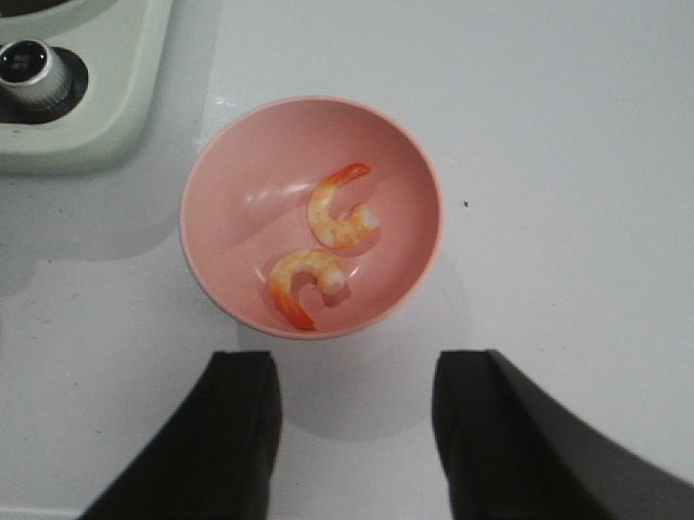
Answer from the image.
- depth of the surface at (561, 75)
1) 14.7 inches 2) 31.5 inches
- 1) 14.7 inches
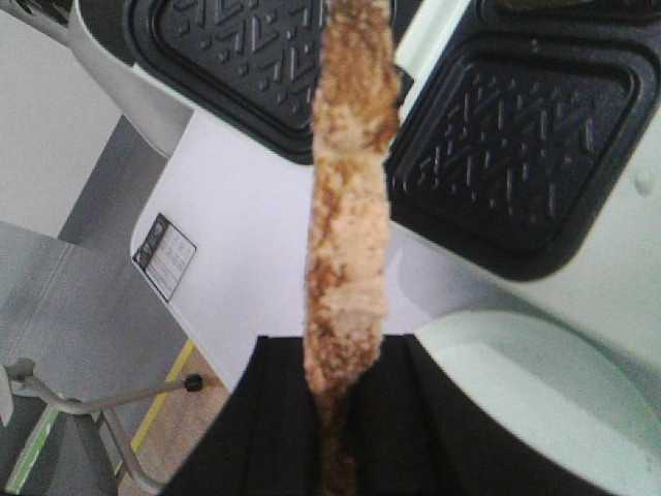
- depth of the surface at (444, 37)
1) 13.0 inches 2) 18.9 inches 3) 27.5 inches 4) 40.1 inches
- 1) 13.0 inches
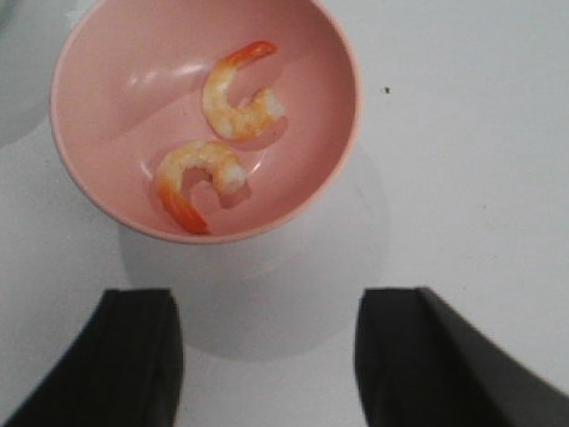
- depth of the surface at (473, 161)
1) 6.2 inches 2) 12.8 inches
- 2) 12.8 inches
